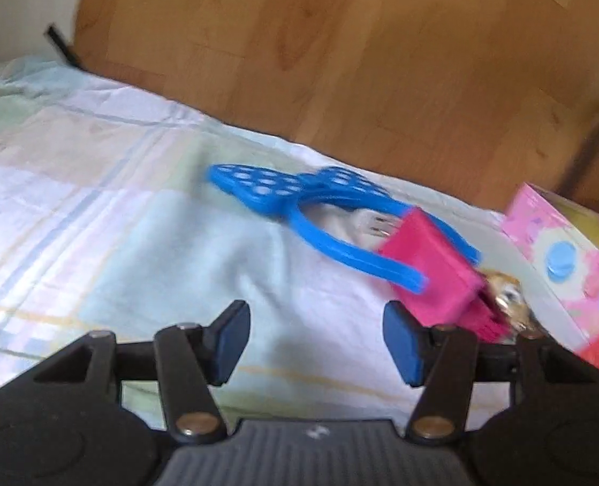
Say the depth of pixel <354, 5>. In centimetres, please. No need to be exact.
Roughly 38 cm
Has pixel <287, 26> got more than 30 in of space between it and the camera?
No
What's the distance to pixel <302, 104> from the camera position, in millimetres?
Roughly 448 mm
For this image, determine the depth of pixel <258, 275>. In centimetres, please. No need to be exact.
Roughly 23 cm
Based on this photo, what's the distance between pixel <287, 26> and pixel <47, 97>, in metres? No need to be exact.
Roughly 0.28 m
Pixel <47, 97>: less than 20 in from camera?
Yes
